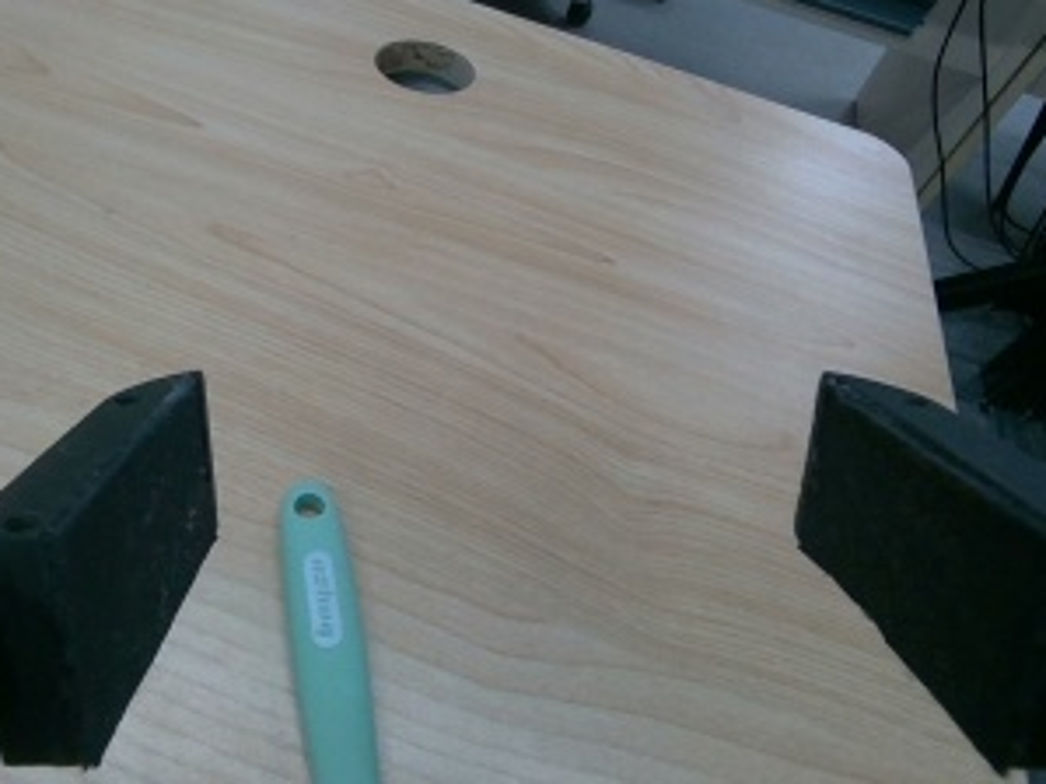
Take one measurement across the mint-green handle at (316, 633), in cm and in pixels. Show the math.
Actual size ~ 1.6 cm
Edges: (292, 637), (361, 628)
Size in the image = sqrt((361 - 292)**2 + (637 - 628)**2) = 70 px
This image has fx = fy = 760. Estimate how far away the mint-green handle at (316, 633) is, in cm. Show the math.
Distance = focal length * actual size / size in the image = 760 * 1.6 / 70 = 17.4 cm
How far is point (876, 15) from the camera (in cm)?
124.1
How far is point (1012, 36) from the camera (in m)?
1.230
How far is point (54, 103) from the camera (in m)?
0.308
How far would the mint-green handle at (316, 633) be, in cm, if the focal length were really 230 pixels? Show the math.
Distance = focal length * actual size / size in the image = 230 * 1.6 / 70 = 5.3 cm
